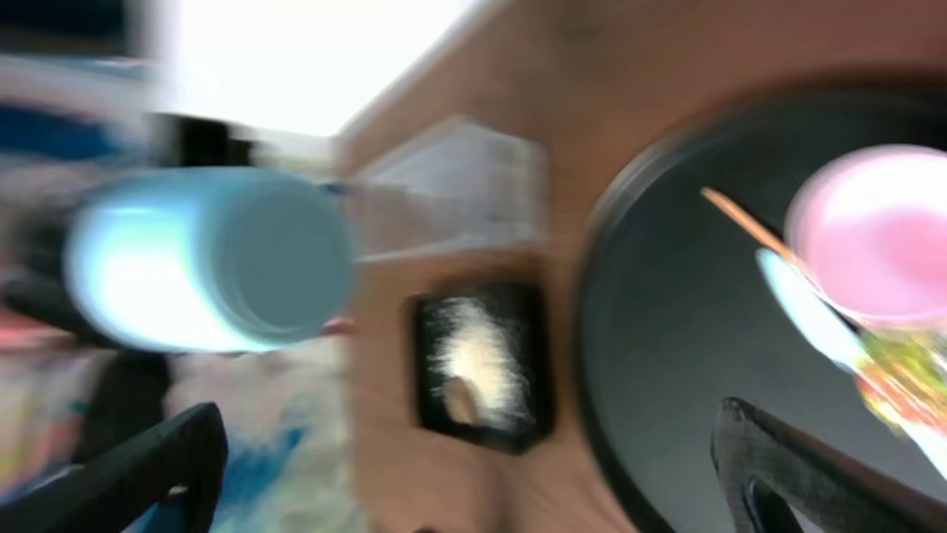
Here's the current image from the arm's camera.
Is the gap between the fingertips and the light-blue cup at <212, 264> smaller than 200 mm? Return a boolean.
true
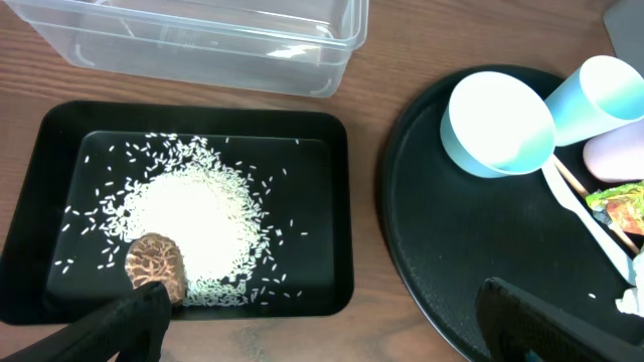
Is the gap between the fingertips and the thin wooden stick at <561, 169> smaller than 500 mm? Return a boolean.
true
